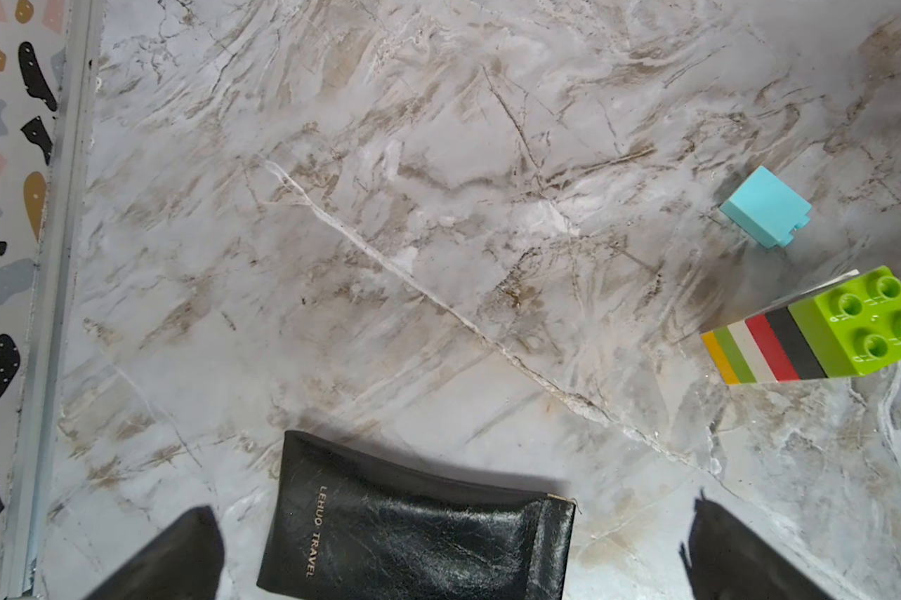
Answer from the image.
the black pouch at (414, 558) left-right offset from the gripper axis (centimetres; use signs: + is right)	-2.2
the black pouch at (414, 558) up/down offset (gripper frame) (centimetres; use signs: + is up)	-17.6
the black pouch at (414, 558) offset from the gripper tips along pointing direction (centimetres)	10.8
